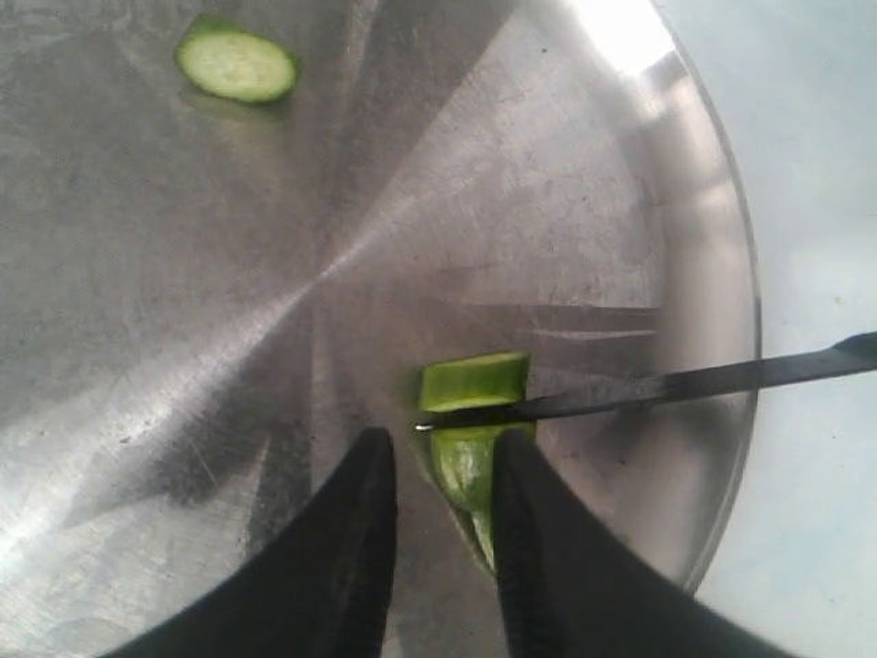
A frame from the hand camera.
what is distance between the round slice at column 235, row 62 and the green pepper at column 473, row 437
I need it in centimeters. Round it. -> 10 centimeters
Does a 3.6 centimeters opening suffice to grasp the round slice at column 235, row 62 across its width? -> Yep
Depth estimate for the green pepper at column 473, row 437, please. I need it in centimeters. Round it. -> 16 centimeters
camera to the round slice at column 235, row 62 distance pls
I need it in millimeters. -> 158 millimeters
